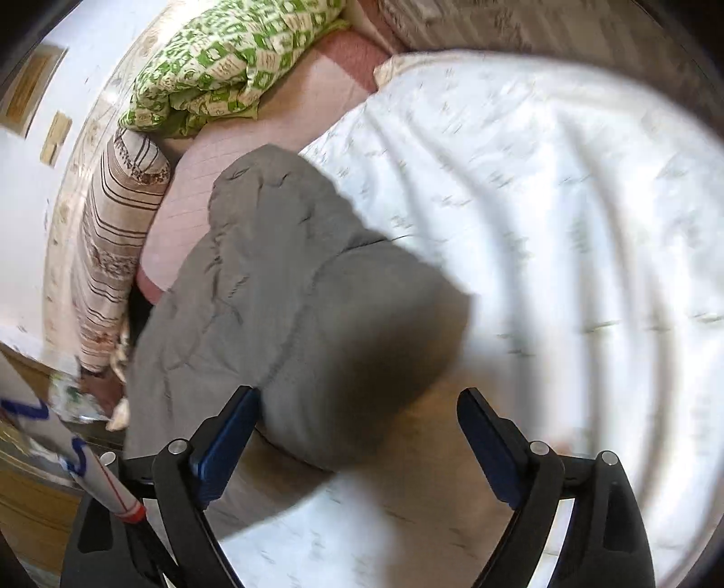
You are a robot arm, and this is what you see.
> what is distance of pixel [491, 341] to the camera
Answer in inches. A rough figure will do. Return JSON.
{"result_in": 5}
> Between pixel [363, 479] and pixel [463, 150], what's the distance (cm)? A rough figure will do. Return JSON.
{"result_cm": 26}
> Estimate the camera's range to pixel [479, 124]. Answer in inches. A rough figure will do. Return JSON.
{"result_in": 8}
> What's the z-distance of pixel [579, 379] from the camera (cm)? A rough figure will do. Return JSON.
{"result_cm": 9}
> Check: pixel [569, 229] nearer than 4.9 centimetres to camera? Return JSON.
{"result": false}
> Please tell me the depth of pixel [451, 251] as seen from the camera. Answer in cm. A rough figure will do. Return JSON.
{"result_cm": 17}
